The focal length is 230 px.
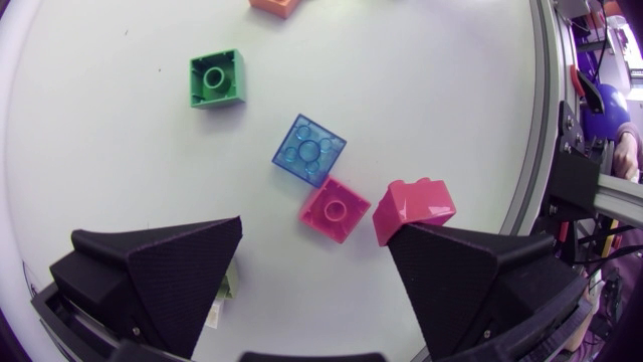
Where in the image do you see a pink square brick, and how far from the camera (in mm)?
(334, 210), 133 mm

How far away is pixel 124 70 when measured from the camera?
13.3cm

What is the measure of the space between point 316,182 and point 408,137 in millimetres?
74

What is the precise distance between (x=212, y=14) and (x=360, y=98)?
4.99 inches

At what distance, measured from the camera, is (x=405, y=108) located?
0.482ft

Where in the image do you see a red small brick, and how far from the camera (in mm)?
(414, 207), 90 mm

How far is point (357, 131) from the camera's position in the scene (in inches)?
5.81

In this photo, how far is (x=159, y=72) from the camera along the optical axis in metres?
0.136

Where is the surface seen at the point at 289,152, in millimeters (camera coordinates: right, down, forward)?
(-12, -6, 126)

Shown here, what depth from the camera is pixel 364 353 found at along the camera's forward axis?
0.176 m

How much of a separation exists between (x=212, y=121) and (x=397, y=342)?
0.903ft

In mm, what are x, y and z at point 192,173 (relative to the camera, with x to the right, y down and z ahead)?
(-84, 7, 147)

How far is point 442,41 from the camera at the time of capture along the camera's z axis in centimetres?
14.1

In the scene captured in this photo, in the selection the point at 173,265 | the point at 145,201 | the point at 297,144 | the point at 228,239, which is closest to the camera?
the point at 173,265

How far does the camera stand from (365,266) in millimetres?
161

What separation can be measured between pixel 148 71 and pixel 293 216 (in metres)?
0.160

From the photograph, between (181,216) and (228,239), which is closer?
(228,239)

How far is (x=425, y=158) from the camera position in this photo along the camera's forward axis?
15.2 cm

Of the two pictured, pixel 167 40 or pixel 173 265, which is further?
pixel 167 40
